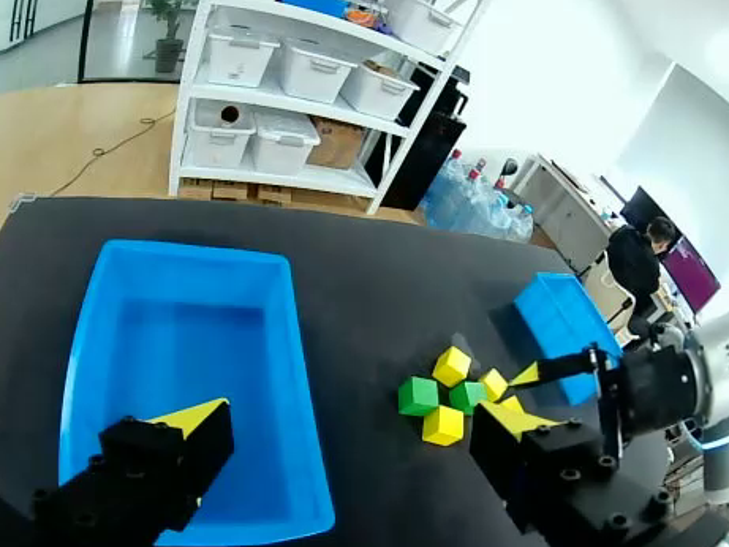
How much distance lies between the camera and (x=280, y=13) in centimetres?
96.1

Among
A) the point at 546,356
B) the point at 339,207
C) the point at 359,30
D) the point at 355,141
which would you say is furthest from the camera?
the point at 339,207

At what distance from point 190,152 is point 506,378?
4.939 feet

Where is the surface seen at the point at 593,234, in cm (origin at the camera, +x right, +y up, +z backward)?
(204.6, 35.9, -244.7)

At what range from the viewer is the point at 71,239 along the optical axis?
0.27 m

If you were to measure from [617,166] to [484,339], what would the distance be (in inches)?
141.15

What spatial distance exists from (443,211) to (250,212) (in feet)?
5.55

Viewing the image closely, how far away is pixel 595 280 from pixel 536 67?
158.3 cm

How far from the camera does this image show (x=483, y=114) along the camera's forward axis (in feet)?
6.93

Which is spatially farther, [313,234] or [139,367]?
[313,234]

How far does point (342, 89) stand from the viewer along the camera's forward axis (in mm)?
1487

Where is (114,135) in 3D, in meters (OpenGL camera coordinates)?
(-1.474, 0.845, -1.444)

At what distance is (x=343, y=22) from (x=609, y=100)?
8.843 ft

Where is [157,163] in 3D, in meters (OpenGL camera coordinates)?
(-1.083, 0.591, -1.443)

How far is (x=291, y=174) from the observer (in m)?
1.56

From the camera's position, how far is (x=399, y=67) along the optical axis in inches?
66.11

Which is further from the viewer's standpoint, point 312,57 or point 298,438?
point 312,57

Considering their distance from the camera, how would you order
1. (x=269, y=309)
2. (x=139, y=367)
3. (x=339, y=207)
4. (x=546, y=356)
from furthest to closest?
1. (x=339, y=207)
2. (x=546, y=356)
3. (x=269, y=309)
4. (x=139, y=367)

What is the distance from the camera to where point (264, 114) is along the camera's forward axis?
4.602 ft

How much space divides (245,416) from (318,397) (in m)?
0.07

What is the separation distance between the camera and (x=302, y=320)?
0.34 meters

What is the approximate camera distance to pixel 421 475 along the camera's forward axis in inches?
10.77
